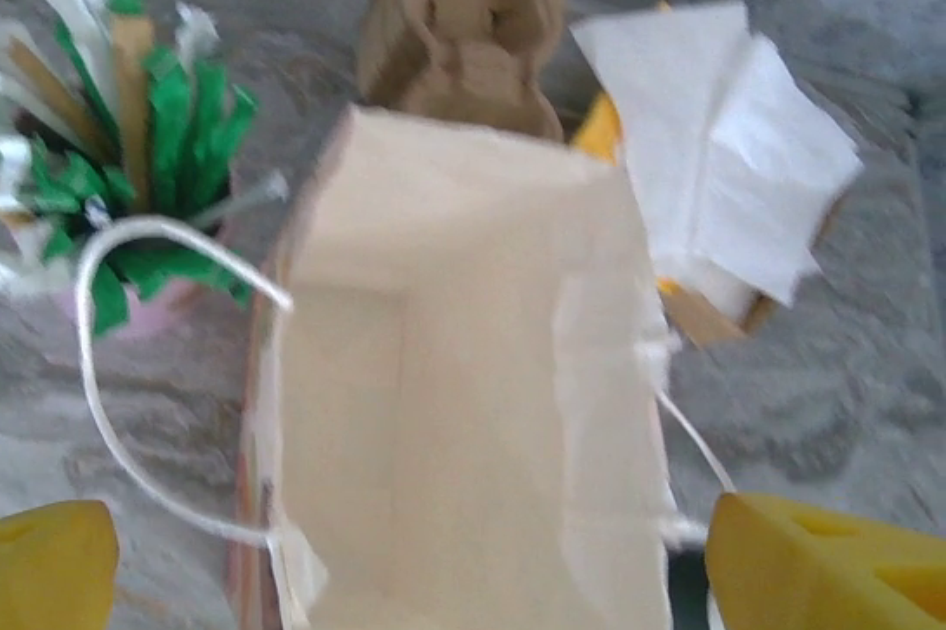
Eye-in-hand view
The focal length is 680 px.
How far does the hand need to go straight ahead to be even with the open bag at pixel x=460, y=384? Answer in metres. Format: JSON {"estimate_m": 0.257}
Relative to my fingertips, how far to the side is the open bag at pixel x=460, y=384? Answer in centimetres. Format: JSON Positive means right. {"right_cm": 3.1}
